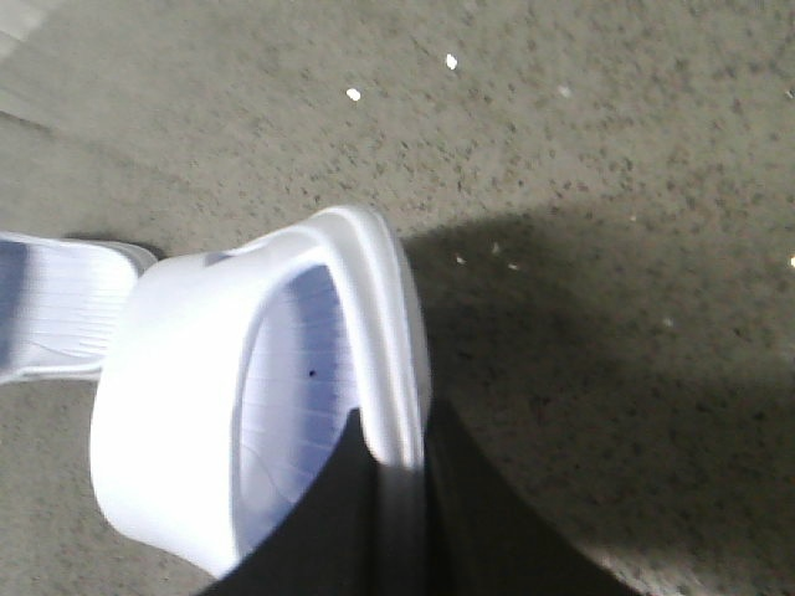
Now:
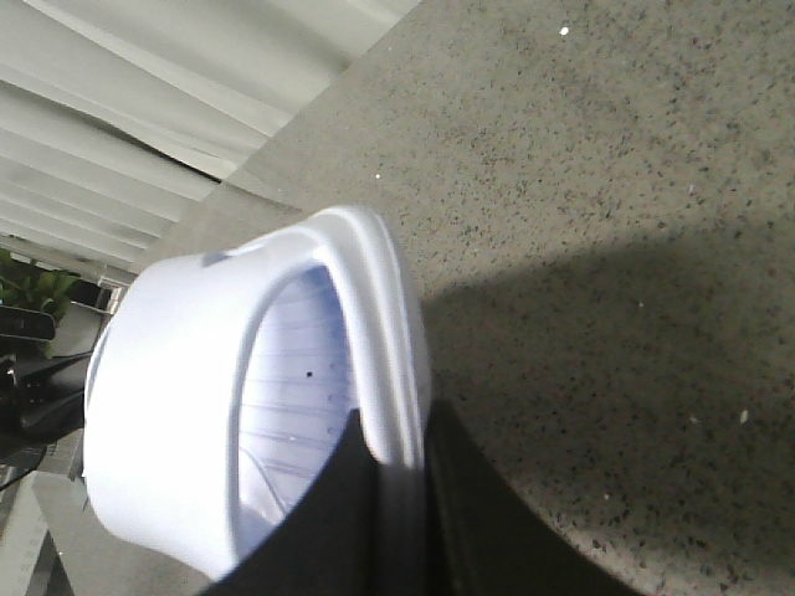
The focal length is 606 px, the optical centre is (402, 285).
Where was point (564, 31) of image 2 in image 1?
out of view
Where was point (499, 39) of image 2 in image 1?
out of view
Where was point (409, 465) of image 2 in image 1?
moved
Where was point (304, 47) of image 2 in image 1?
out of view
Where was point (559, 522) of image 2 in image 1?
hidden
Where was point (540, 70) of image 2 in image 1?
out of view
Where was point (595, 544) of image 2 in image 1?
hidden
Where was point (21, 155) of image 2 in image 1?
out of view
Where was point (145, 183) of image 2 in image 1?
out of view
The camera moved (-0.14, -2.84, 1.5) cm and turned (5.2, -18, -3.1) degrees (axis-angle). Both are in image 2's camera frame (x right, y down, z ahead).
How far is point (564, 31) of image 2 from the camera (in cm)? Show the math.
Same point in image 1: out of view, so can't triangulate
Depth ~ 33.8 cm
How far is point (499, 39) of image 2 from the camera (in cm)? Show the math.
Same point in image 1: out of view, so can't triangulate
Depth ~ 39.5 cm
